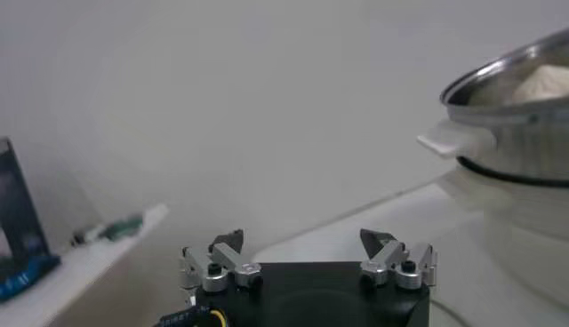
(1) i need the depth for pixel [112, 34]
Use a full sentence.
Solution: Pixel [112, 34] sits 57.8 centimetres from the camera.
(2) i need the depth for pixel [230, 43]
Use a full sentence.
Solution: Pixel [230, 43] sits 57.0 centimetres from the camera.
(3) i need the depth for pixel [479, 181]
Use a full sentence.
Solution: Pixel [479, 181] sits 29.2 centimetres from the camera.
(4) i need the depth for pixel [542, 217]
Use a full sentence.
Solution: Pixel [542, 217] sits 25.0 centimetres from the camera.
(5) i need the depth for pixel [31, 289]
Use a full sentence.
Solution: Pixel [31, 289] sits 40.5 centimetres from the camera.
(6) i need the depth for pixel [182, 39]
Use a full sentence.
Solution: Pixel [182, 39] sits 57.3 centimetres from the camera.
